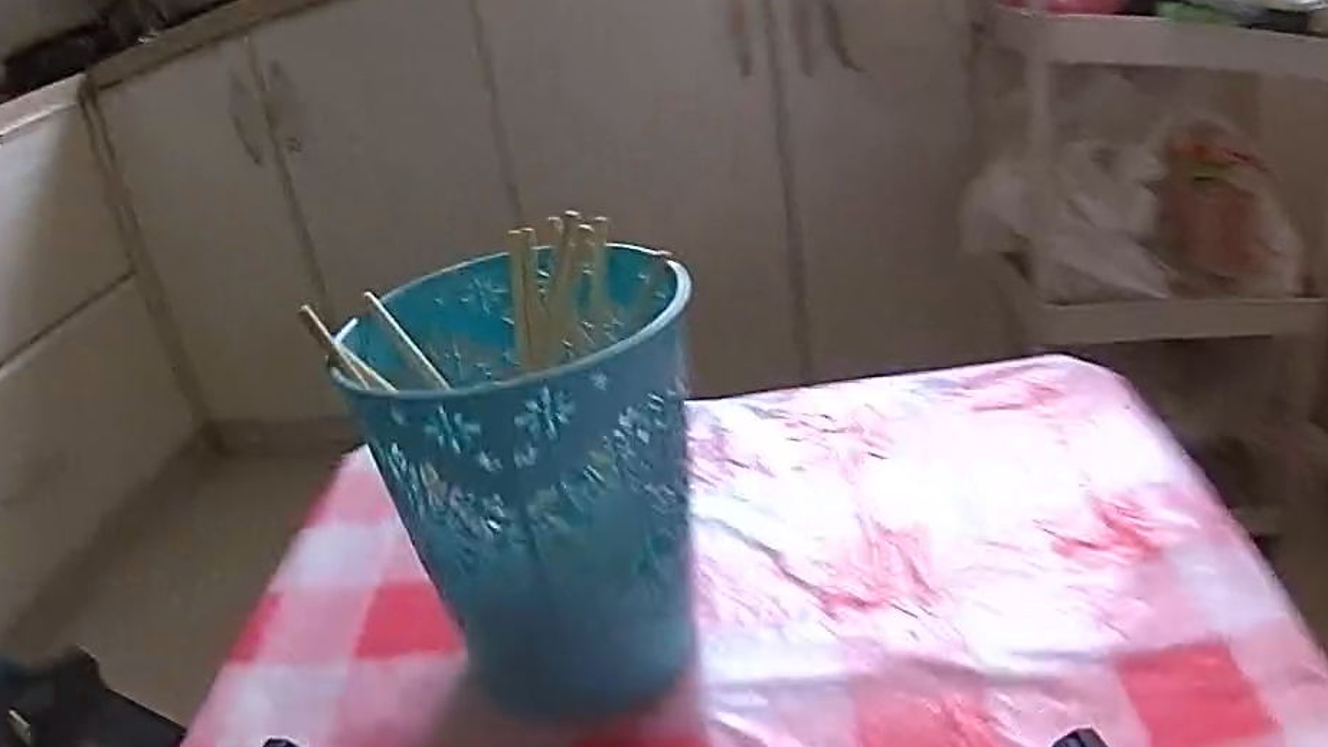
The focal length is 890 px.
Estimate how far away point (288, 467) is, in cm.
147.0
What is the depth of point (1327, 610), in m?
0.81
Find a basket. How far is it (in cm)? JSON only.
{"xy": [543, 495], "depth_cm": 28.2}
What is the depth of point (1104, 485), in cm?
42.2
